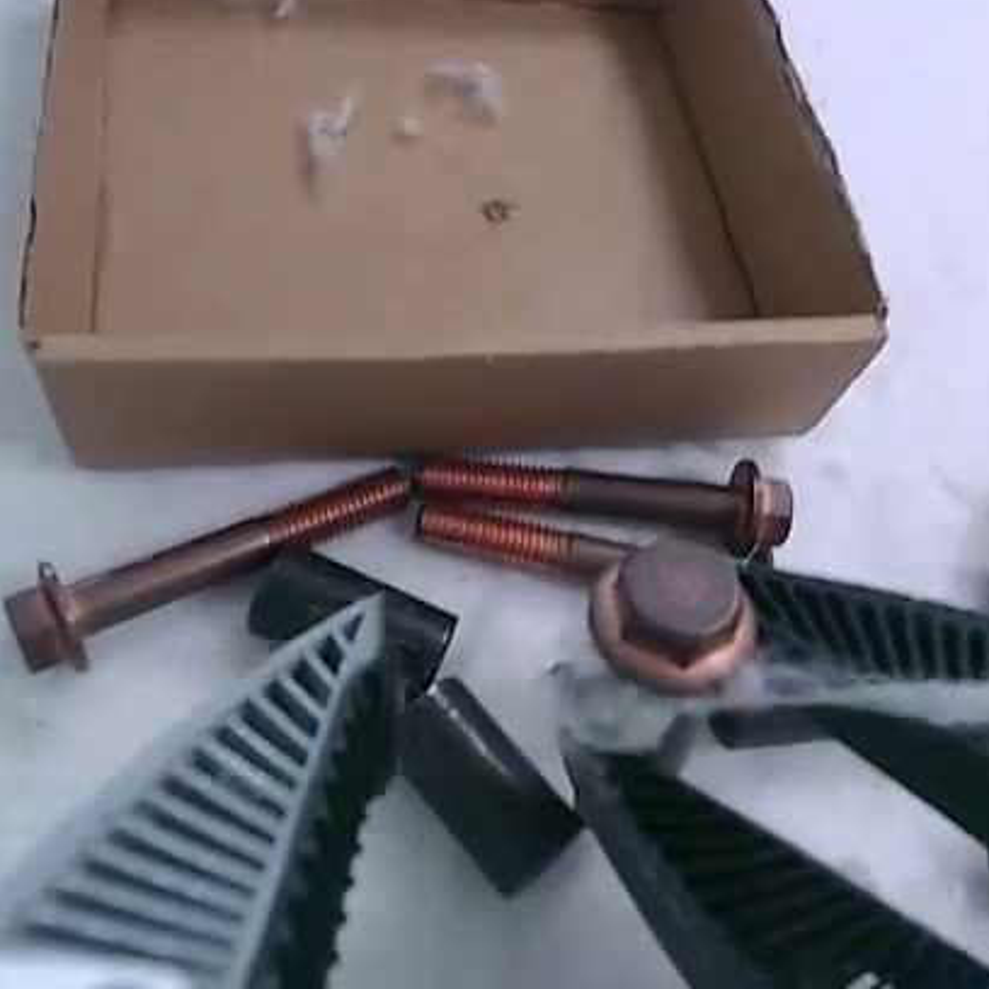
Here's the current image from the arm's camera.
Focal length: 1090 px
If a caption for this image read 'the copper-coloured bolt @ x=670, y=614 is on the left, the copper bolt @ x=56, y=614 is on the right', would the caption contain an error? yes
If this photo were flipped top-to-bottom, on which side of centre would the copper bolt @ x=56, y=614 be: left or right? left
